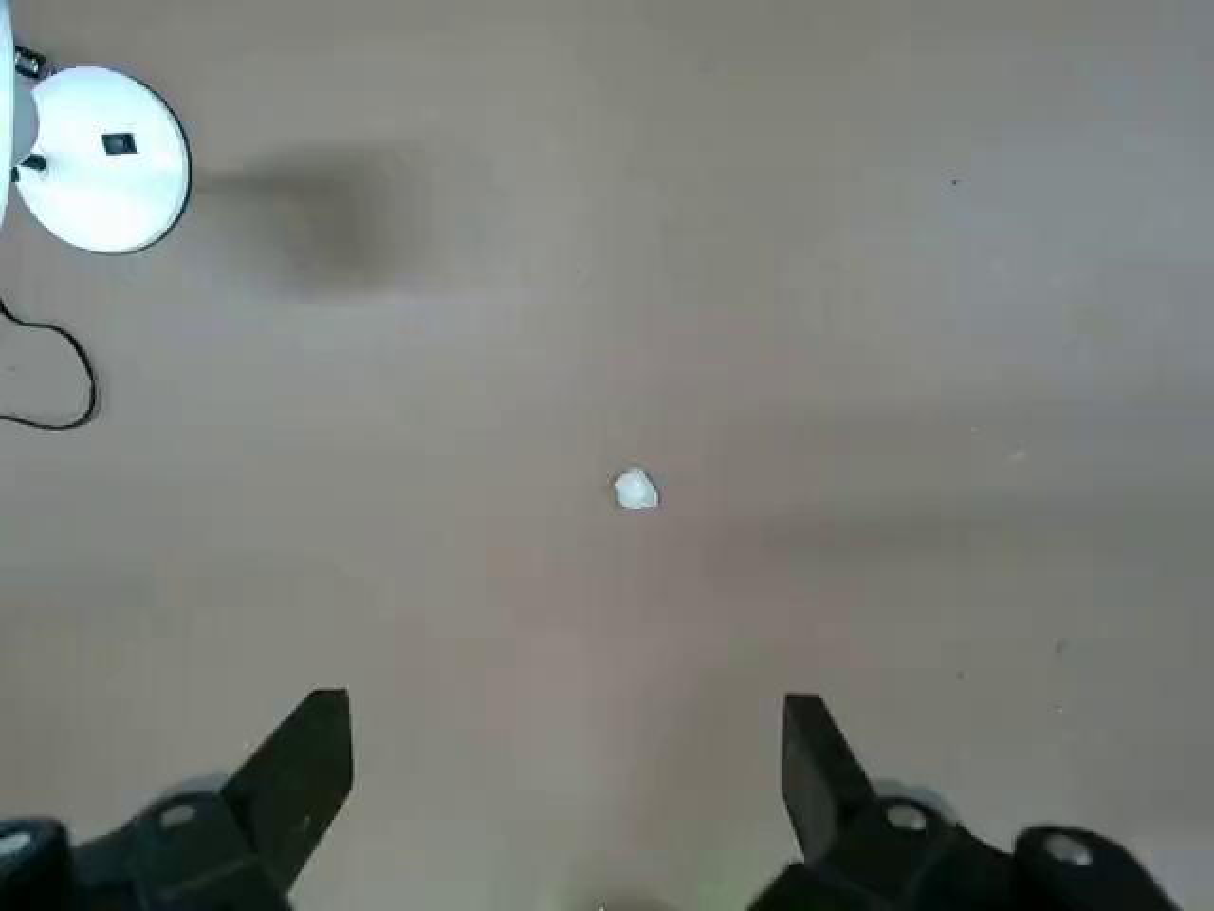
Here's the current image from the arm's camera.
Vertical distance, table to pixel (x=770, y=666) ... 0 mm
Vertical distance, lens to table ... 601 mm
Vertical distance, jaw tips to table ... 456 mm
